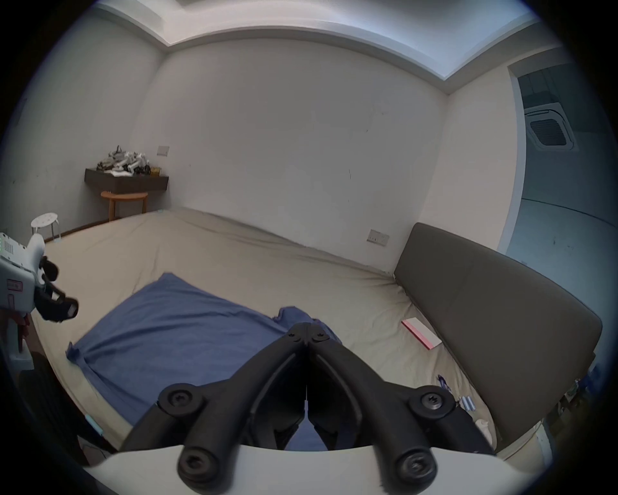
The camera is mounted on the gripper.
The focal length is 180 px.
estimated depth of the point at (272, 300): 67.6 centimeters
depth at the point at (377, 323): 72.8 centimeters
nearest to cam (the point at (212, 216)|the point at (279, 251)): the point at (279, 251)
